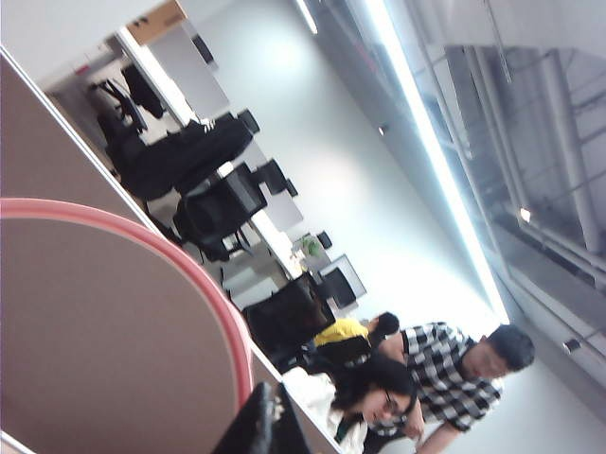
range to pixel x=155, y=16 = 3.43 m
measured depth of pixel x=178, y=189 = 2.93 m
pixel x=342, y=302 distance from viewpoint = 3.23 m
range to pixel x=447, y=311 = 5.86 m
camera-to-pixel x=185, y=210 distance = 3.13 m
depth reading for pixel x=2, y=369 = 0.53 m
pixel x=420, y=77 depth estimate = 4.51 m
